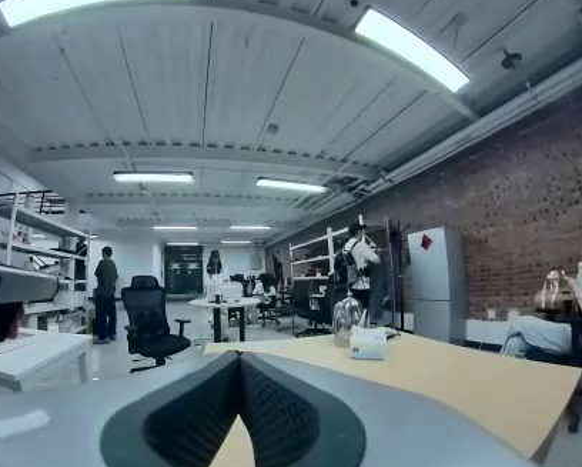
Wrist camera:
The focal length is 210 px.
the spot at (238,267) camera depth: 5.4 m
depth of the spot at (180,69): 1.5 m
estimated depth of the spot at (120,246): 4.1 m
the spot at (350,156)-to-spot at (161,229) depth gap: 1.0 m
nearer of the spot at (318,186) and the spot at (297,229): the spot at (318,186)
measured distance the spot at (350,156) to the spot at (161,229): 4.2 m
